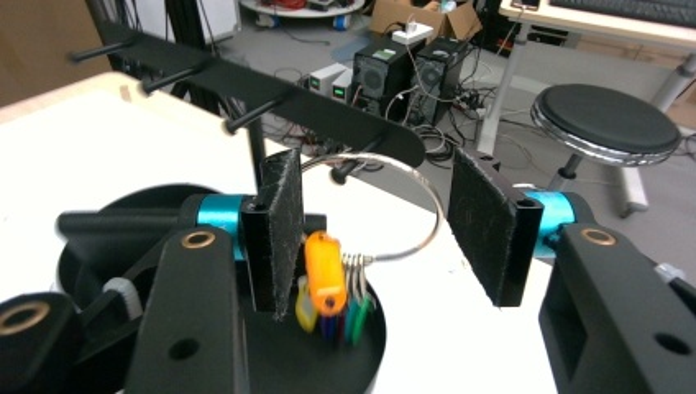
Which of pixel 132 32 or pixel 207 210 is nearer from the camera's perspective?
pixel 207 210

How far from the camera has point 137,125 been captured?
1.638 feet

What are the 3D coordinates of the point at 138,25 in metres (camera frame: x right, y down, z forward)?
(-0.627, -0.513, 1.061)

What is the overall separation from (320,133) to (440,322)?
20.1 cm

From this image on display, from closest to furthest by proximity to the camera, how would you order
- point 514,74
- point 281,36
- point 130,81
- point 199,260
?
point 199,260 < point 130,81 < point 514,74 < point 281,36

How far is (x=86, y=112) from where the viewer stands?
0.52 meters

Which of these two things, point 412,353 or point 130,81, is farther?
point 130,81

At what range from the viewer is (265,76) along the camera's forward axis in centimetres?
20.5

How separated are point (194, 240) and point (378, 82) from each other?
4.950 ft

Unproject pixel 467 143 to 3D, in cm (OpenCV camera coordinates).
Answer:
(55.8, -24.7, 166.9)

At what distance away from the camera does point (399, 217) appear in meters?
0.41

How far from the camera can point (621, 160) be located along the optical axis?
782 millimetres

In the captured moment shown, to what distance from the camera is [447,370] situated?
0.912 ft

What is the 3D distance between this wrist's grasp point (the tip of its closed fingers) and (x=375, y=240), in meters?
0.27

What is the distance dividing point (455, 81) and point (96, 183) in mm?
1613

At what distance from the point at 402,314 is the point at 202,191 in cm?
23.3

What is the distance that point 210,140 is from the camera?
18.98 inches

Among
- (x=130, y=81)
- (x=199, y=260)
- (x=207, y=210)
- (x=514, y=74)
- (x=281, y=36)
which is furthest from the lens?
(x=281, y=36)

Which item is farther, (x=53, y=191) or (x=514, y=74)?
(x=514, y=74)

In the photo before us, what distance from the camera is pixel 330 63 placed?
2.18m

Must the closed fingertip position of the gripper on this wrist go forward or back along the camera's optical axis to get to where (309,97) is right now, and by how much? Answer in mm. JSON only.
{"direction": "forward", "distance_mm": 84}

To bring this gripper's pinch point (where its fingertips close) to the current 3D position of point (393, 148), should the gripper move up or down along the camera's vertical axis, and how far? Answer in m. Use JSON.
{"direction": "up", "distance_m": 0.031}

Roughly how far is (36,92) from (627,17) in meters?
2.26

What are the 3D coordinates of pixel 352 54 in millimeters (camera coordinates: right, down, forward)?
(27, -911, 2293)

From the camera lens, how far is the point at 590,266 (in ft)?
0.20

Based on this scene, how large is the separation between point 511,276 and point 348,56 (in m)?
2.38

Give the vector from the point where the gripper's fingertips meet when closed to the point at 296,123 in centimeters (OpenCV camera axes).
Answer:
(-3.9, -4.9, 9.7)
